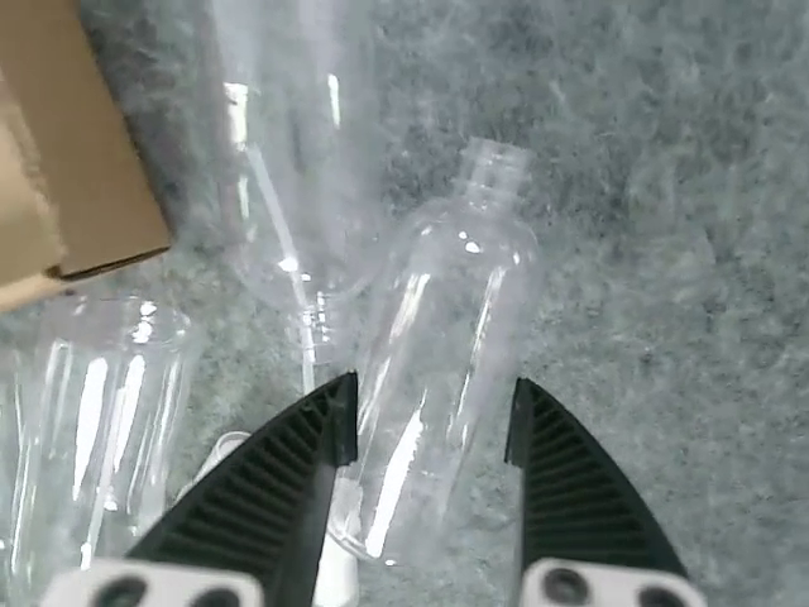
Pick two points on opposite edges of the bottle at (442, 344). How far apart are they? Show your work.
True size ≈ 13.9 cm
Opposite edges: (401, 563), (481, 141)
Apparent size = sqrt((481 - 401)^2 + (563 - 141)^2) = 430 px
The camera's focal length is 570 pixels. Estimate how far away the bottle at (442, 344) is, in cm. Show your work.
Depth = focal length * true size / apparent size = 570 * 13.9 / 430 = 18.4 cm
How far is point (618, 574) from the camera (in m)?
0.076
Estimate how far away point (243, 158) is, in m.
0.173
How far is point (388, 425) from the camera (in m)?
0.183
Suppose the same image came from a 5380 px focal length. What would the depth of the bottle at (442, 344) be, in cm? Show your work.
Depth = focal length * true size / apparent size = 5380 * 13.9 / 430 = 173.9 cm
